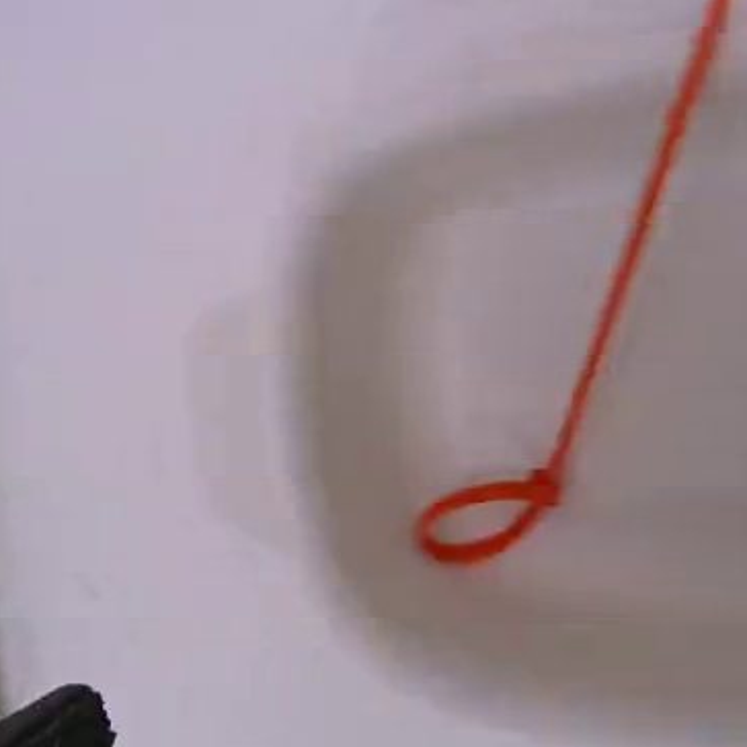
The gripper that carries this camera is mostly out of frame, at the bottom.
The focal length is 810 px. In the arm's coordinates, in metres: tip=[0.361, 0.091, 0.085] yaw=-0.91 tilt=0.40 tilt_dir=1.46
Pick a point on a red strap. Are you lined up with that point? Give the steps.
Red strap: at (536, 493)
Where the gripper would land: (634, 486)
Gap right in the picture ~ -0.027 m
Gap up in the picture ~ -0.003 m
Picture right, in the arm's axes = (cos(yaw), sin(yaw)) = (cos(-0.91), sin(-0.91)) = (0.614, -0.790)
Picture up, in the arm's axes = (-sin(yaw), cos(yaw)) = (0.790, 0.614)
Move = gap right * picture right + gap up * picture up = -0.027 * (0.614, -0.790) + (-0.003) * (0.790, 0.614) = (-0.019, 0.019) m
Target = tip + move = (0.361, 0.091) + (-0.019, 0.019) = (0.342, 0.110) m
Distance to move = sqrt((-0.019)**2 + 0.019**2) = 0.027 m
Lined up (within 0.02 m)? 0.027 >= 0.02, so no
